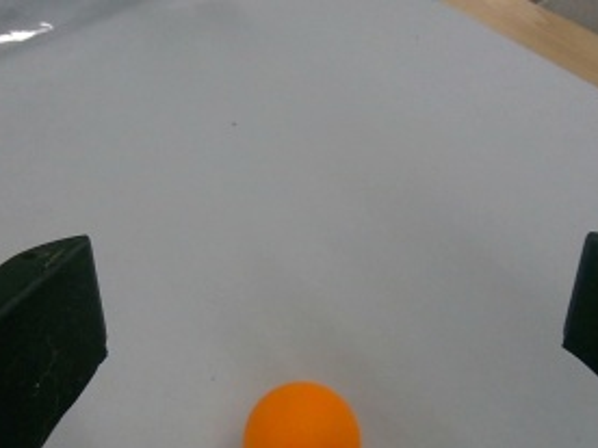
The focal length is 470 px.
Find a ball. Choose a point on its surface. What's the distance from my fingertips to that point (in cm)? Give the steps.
Where the fingertips would meet: pixel (337, 286), depth ≈ 11.2 cm
Ball: pixel (302, 442), depth ≈ 14.7 cm
Ahead = object depth - fingertip depth = 14.7 - 11.2 = 3.5 cm
Right of the fingertips ≈ -0.8 cm
Down from the fingertips ≈ 5.1 cm
Distance = √(ahead² + right² + down²) = √(3.5² + (-0.8)² + 5.1²) = 6.2 cm
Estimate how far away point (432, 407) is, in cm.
19.0
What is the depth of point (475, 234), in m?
0.239
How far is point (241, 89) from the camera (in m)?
0.293
